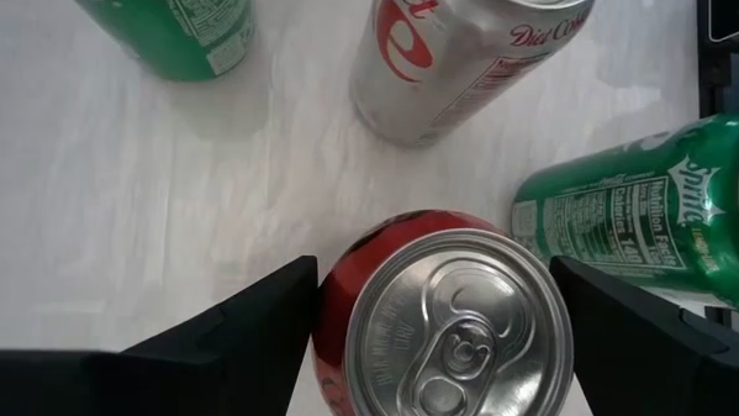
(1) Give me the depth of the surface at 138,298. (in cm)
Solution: about 18 centimetres
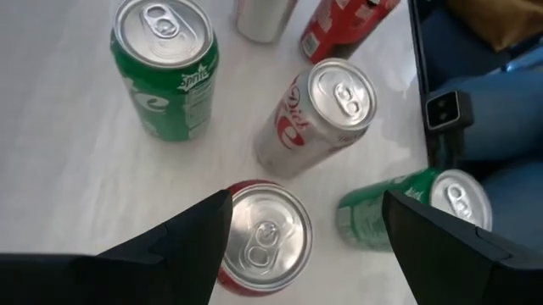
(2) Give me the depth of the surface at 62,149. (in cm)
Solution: about 23 centimetres
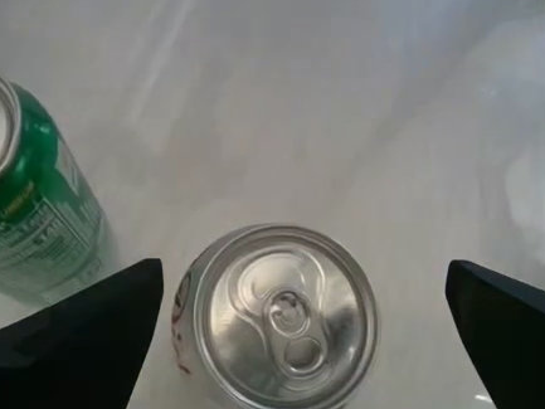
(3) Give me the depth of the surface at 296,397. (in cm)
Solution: about 11 centimetres
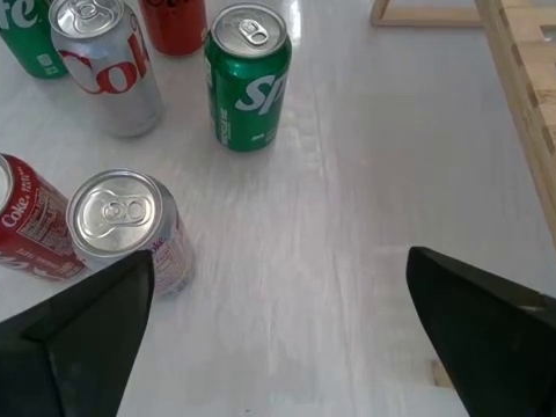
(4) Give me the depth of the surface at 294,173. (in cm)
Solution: about 36 centimetres
